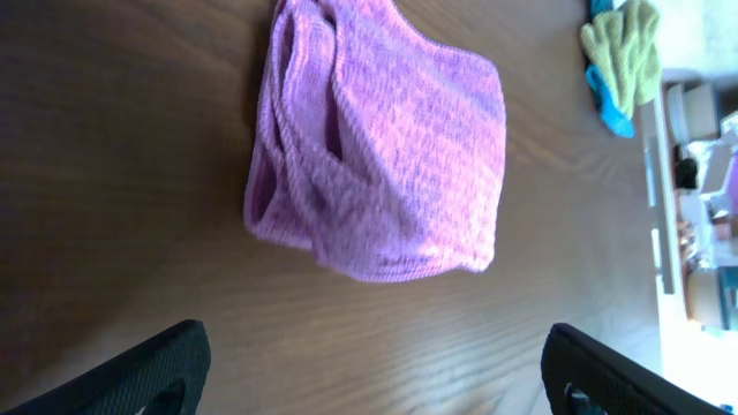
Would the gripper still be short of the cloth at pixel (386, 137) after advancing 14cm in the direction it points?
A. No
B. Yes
A
